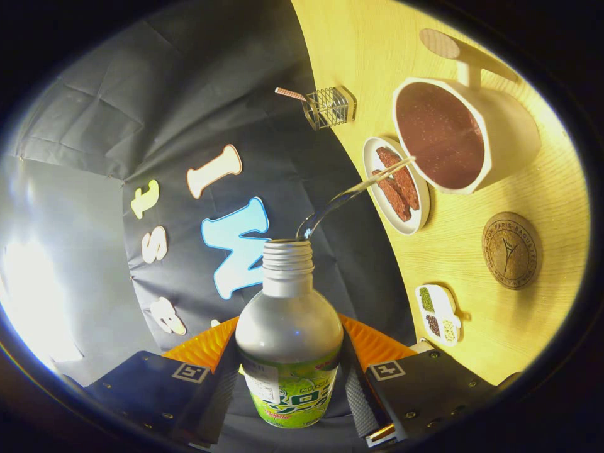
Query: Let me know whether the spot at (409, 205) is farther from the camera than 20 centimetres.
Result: yes
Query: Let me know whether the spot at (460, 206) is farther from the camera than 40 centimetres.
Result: no
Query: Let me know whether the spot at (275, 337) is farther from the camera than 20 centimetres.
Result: no
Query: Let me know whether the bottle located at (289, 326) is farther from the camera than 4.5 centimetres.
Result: yes
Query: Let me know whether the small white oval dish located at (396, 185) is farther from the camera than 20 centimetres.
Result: yes
